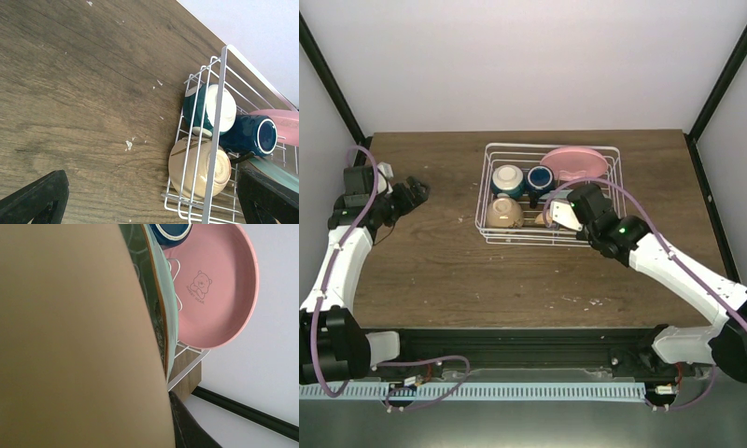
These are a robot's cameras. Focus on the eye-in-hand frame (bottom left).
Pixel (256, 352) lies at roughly 0.51 meters from the camera.
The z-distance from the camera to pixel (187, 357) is 0.55 meters.
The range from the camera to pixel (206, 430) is 0.57 meters.
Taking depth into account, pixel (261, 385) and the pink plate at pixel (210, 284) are 0.43 meters apart.
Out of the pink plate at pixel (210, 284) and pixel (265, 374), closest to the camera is the pink plate at pixel (210, 284).
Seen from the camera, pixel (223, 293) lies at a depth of 0.26 meters.
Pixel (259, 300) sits 0.45 meters from the camera.
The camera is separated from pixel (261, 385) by 0.54 meters.
